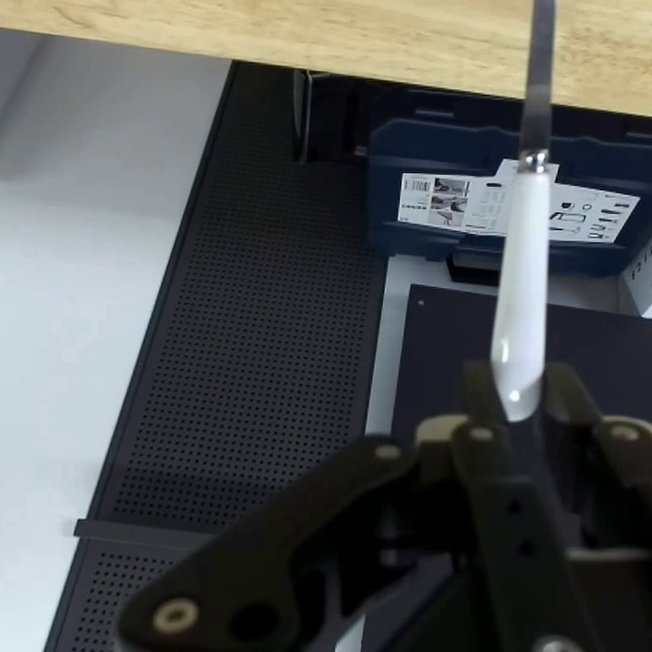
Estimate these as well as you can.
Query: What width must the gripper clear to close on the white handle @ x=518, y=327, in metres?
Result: 0.011
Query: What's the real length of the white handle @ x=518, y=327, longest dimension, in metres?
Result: 0.059
